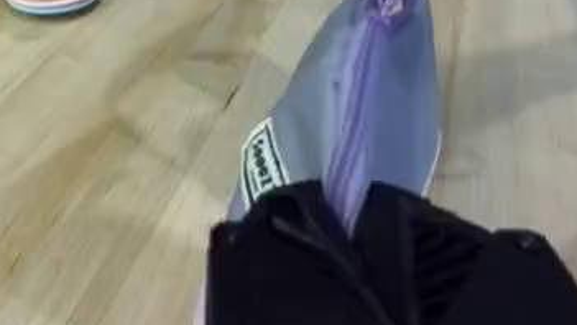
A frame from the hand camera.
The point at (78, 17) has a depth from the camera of 18 inches.
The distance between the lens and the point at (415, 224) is 6 inches.
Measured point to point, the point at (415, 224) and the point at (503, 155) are 10 inches apart.
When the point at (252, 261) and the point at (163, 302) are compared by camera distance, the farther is the point at (163, 302).
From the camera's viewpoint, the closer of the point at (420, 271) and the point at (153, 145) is the point at (420, 271).
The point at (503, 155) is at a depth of 15 inches.
